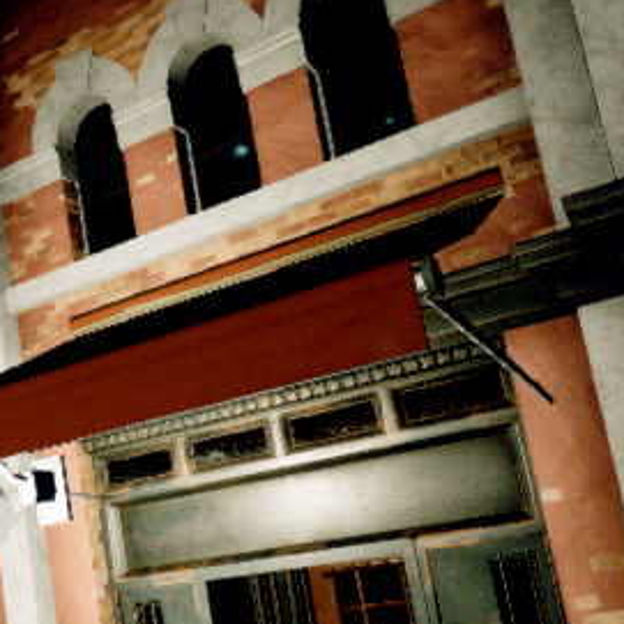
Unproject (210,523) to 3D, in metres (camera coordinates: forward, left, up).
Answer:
(4.62, 0.66, -1.37)

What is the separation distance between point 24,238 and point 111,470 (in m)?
1.80

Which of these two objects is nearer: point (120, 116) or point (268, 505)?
point (268, 505)

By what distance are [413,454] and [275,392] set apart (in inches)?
34.9

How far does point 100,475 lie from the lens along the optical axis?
16.4 ft

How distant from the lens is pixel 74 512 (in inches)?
192

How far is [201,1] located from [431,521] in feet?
11.5

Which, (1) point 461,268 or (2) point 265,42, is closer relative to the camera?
(1) point 461,268

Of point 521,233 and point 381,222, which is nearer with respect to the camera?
point 521,233

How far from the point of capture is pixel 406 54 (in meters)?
4.21

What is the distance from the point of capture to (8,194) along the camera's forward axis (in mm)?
5481

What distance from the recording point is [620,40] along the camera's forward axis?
3105 mm

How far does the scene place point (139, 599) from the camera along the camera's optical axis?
476cm

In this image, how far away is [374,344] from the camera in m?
1.94

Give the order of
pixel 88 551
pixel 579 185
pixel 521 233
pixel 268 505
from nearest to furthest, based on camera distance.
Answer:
1. pixel 579 185
2. pixel 521 233
3. pixel 268 505
4. pixel 88 551

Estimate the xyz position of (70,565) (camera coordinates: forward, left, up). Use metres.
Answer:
(4.83, 1.64, -1.72)

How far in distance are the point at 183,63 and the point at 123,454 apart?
2.63m

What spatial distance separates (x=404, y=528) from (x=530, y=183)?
197 centimetres

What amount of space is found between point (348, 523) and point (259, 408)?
86 cm

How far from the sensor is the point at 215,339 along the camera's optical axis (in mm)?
2160

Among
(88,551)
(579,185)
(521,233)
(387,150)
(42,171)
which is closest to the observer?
(579,185)

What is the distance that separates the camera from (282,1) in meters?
4.60

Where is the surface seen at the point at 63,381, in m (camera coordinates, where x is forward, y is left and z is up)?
(2.40, 0.82, -0.24)
